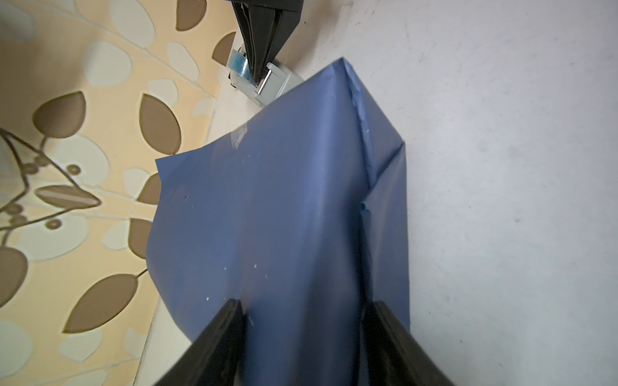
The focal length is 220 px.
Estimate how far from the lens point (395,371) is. Roughly 69 mm from the viewpoint.
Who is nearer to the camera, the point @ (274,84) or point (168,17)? That's the point @ (274,84).
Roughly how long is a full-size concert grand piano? A concert grand piano is about 2.7 metres, or 9 feet, long.
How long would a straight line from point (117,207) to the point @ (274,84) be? It's about 396 mm.
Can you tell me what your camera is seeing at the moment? Dark gripper fingers are at a folded blue sheet-like item on a pale surface, with a small clear and whitish object behind it and a leaf-patterned covering to the left.
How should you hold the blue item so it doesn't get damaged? Gently, without crushing or tearing it.
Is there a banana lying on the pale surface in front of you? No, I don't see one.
